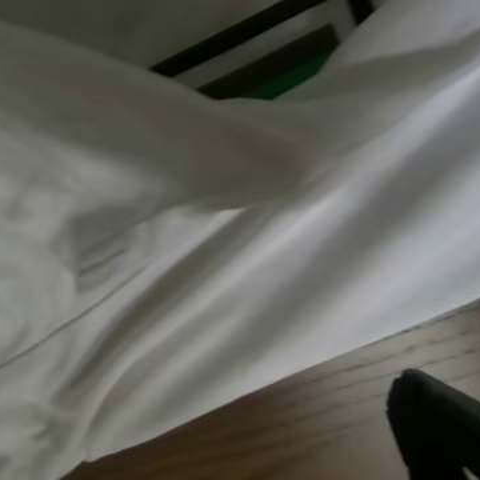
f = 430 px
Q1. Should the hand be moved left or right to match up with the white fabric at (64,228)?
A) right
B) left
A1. B) left

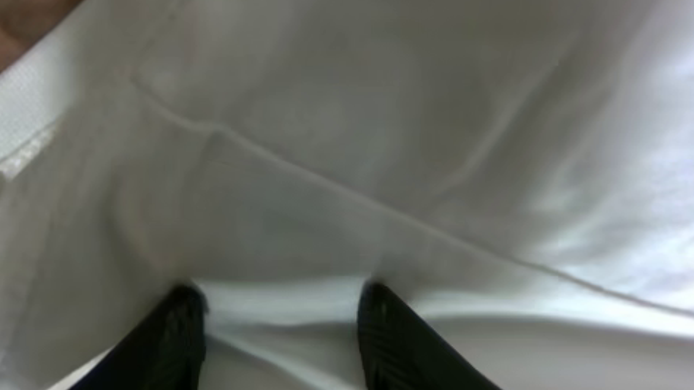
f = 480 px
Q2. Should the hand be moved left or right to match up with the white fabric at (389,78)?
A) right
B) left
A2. A) right

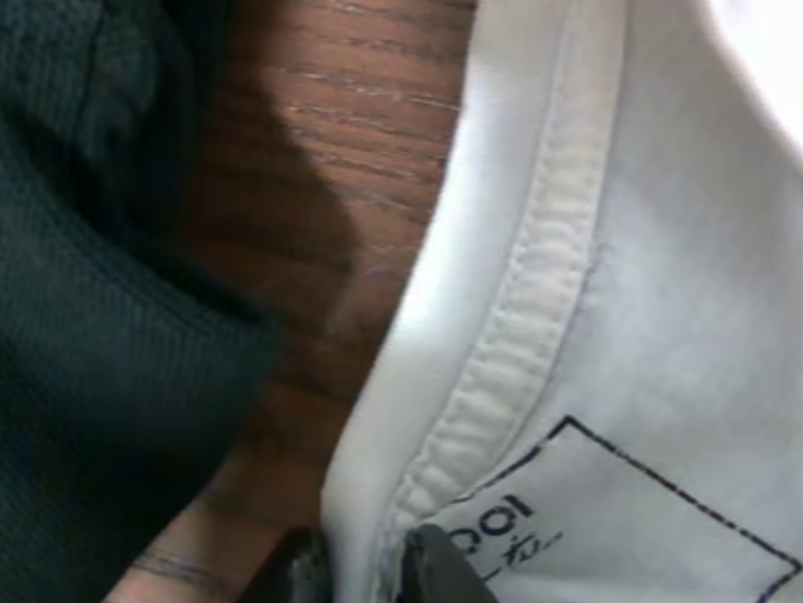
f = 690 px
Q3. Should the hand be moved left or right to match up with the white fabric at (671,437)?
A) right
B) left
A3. A) right

